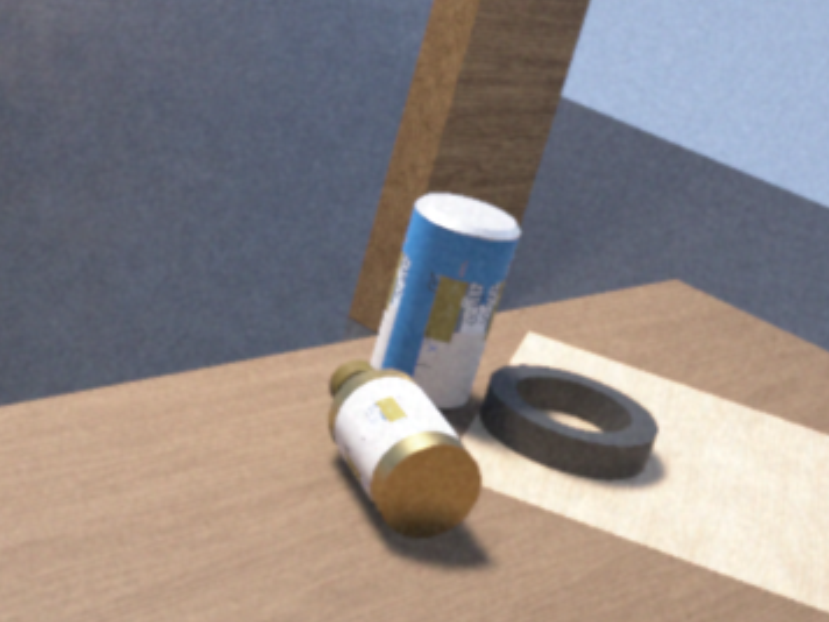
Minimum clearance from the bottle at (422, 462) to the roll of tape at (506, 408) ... 80 mm
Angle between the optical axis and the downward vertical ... 71 degrees
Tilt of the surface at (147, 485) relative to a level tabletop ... 0 degrees
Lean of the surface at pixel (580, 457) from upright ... 0 degrees
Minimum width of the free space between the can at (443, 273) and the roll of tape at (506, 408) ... 9 mm
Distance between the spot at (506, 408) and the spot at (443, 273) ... 91 mm
